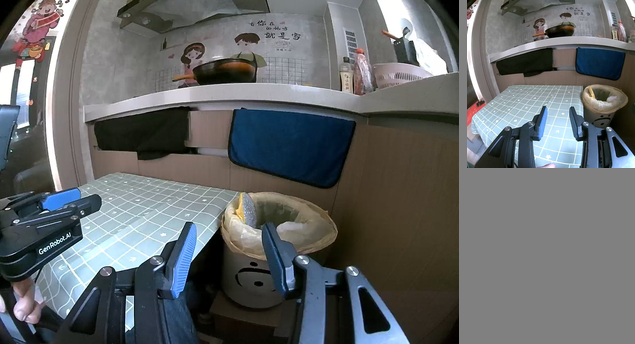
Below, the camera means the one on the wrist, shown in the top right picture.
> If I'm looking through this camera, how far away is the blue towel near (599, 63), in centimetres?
About 45.3 cm.
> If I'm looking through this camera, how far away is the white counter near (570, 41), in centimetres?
About 44.1 cm.
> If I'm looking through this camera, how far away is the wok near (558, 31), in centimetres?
About 61.5 cm.
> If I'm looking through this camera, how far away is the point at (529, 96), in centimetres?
About 49.6 cm.
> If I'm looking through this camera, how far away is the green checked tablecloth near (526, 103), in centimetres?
About 41.9 cm.
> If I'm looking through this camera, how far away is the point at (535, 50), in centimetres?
About 56.2 cm.
